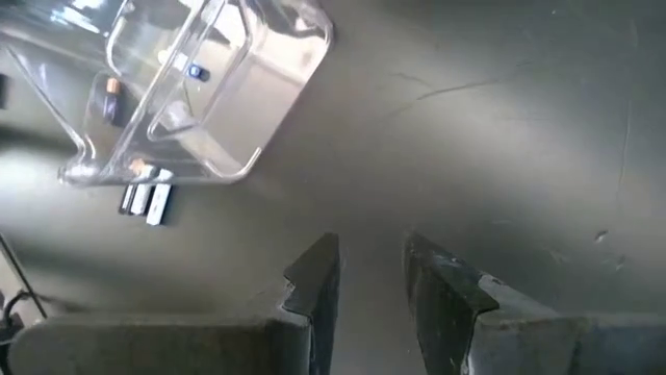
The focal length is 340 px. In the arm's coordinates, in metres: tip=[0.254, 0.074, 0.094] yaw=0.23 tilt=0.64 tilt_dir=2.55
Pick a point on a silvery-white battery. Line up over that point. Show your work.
Silvery-white battery: at (160, 201)
Spot straight below the gripper: (431, 237)
Offset right in the image ≈ -0.217 m
Offset up in the image ≈ 0.026 m
Image right, in the arm's axes = (cos(yaw), sin(yaw)) = (cos(0.23), sin(0.23)) = (0.974, 0.228)
Image up, in the arm's axes = (-sin(yaw), cos(yaw)) = (-0.228, 0.974)
Move = offset right * image right + offset up * image up = -0.217 * (0.974, 0.228) + 0.026 * (-0.228, 0.974) = (-0.217, -0.024) m
Target = tip + move = (0.254, 0.074) + (-0.217, -0.024) = (0.037, 0.050) m
Distance to move = sqrt((-0.217)^2 + (-0.024)^2) = 0.218 m
Lined up already (within 0.02 m)? 0.218 >= 0.02, so no
